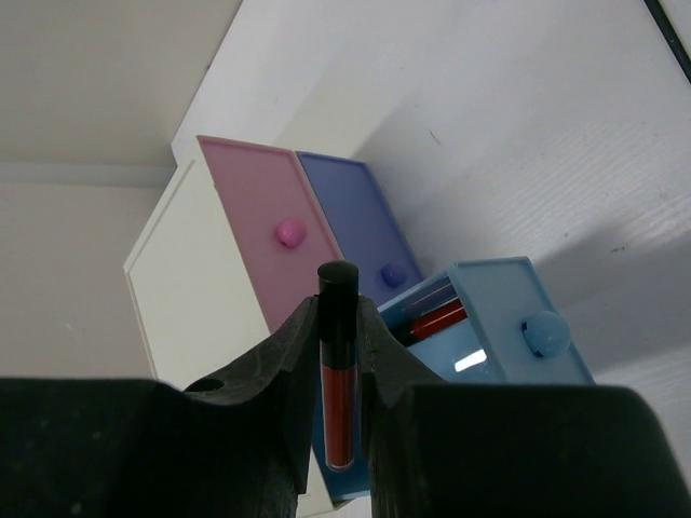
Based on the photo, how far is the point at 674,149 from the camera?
228mm

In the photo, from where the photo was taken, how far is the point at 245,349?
23.9cm

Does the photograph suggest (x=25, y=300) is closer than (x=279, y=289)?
No

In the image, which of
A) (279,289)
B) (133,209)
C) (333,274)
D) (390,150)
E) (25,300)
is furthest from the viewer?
(133,209)

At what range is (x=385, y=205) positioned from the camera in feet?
1.206

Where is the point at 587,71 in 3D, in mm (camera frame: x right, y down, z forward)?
(142, -112, 256)

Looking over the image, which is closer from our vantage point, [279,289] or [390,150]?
[279,289]

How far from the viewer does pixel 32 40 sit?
1.463 feet

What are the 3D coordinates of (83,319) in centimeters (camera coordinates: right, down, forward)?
(-33.6, 7.9, 51.9)

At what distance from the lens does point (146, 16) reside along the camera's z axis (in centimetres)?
47.5

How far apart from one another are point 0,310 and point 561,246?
22.62 inches

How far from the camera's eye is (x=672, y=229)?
9.09 inches

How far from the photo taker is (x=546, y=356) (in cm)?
16.8

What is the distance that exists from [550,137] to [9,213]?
620 millimetres

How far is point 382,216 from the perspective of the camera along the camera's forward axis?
13.98 inches

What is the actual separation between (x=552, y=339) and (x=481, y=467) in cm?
15.5

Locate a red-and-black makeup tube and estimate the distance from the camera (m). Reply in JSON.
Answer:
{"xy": [337, 394], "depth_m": 0.160}

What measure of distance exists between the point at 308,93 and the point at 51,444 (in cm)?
44.2
